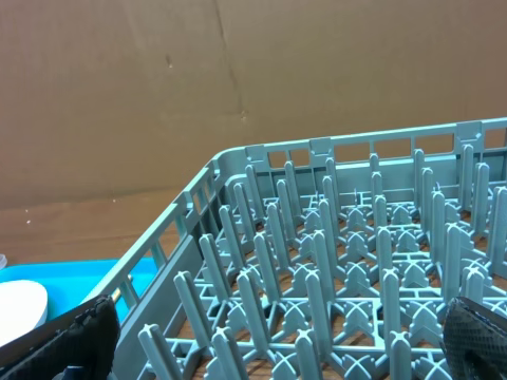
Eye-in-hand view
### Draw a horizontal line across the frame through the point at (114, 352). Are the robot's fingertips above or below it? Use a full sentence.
In the frame, the robot's fingertips are above the point at (114, 352).

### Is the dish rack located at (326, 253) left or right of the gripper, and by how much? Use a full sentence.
The lateral move that lines the hand up with the dish rack located at (326, 253) is 3.9 centimetres to the right.

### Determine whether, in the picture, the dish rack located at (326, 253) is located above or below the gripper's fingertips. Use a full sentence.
The dish rack located at (326, 253) appears above the gripper's fingertips in the picture.

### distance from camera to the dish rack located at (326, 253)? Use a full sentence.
From where the picture was taken, the dish rack located at (326, 253) is about 29.6 centimetres away.

